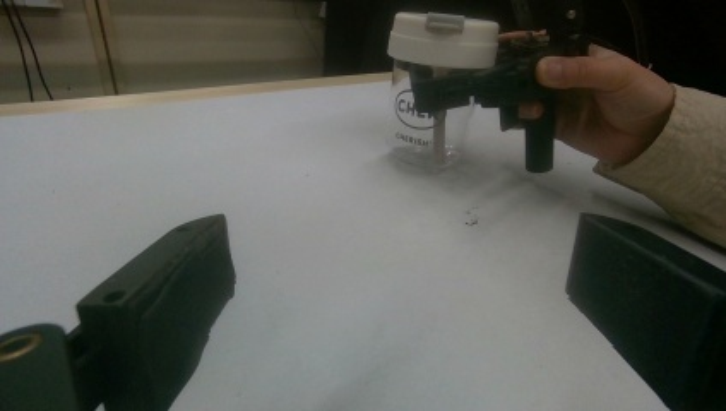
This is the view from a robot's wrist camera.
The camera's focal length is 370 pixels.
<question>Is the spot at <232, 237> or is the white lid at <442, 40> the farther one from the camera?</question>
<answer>white lid at <442, 40></answer>
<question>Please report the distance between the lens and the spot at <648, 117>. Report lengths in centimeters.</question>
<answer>26.5</answer>
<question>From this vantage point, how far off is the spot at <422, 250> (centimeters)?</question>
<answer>23.6</answer>
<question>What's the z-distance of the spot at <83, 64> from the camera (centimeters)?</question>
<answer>124.5</answer>
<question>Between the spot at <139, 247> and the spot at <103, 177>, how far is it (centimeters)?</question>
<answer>9.1</answer>
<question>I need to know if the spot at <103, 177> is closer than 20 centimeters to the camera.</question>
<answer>no</answer>
